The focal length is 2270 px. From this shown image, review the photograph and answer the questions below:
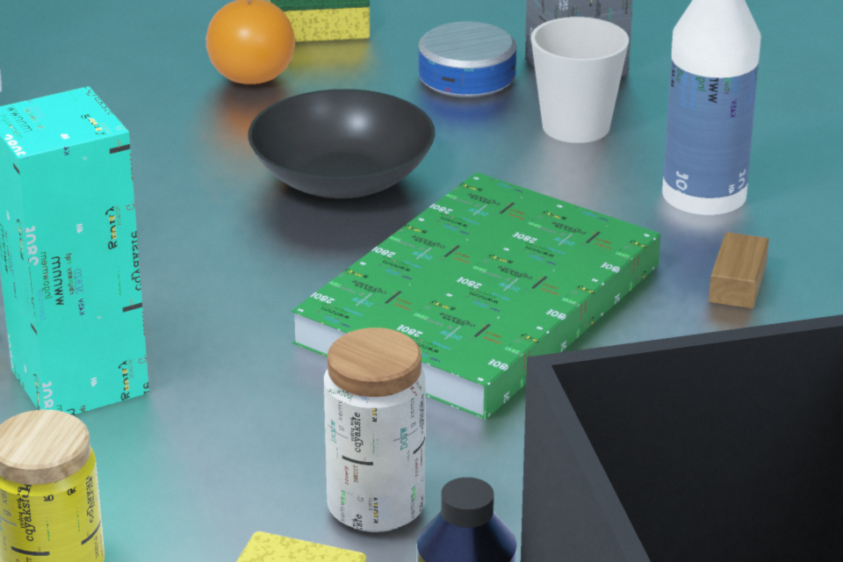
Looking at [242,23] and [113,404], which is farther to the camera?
[242,23]

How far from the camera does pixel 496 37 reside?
197.0 centimetres

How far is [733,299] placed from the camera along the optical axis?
166.8cm

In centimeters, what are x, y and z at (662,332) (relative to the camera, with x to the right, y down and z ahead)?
(17.5, 3.7, 164.3)

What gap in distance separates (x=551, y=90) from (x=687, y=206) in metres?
0.160

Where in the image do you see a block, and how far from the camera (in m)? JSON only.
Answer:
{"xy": [738, 270], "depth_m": 1.668}

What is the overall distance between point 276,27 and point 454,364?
0.488 m

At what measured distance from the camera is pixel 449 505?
1278 mm

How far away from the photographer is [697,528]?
1.305 metres

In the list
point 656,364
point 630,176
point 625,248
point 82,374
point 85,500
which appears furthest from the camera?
point 630,176

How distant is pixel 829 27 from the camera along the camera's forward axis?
2066 millimetres

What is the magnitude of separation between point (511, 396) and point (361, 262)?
6.73 inches

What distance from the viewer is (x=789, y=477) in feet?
4.269

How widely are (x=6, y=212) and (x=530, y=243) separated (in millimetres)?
406

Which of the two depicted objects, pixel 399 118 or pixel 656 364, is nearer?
pixel 656 364

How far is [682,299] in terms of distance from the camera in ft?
5.513

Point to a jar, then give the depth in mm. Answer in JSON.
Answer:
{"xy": [375, 429], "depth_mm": 1397}

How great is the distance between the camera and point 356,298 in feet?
5.344

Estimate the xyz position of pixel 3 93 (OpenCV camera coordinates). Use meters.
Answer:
(-0.361, -0.162, 1.956)
